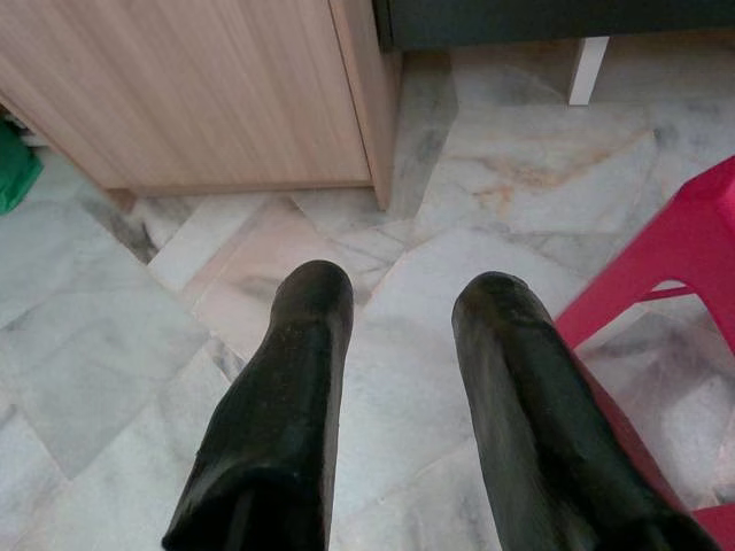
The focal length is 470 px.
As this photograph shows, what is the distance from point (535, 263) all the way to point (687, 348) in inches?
9.90

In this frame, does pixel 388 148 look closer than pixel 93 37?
No

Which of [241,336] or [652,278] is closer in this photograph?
[652,278]

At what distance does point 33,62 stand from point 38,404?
0.56 m

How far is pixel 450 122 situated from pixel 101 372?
82.5 cm

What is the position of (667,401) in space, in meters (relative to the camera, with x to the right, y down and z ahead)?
(0.417, 0.178, 0.655)

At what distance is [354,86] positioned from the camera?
0.64 m

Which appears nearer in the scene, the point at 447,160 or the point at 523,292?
the point at 523,292

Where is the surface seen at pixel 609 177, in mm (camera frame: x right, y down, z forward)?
(437, -180, 856)

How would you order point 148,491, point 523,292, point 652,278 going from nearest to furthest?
point 523,292
point 652,278
point 148,491

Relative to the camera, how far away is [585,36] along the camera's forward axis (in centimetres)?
71.5

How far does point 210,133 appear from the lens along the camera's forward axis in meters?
0.75

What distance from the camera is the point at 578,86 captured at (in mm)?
902

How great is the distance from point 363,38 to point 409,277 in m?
0.38

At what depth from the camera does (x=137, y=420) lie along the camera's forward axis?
2.528 ft

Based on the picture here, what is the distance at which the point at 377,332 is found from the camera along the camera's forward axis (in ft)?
2.55

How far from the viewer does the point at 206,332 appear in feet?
2.71

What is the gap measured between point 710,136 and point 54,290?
130.0 centimetres

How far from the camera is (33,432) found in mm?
791

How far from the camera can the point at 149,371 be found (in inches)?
31.87

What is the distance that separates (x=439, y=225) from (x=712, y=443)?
51.7cm

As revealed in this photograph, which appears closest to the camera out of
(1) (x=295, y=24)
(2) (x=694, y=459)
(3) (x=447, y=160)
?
(1) (x=295, y=24)

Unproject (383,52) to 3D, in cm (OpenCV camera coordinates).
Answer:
(1.8, -36.9, 76.9)
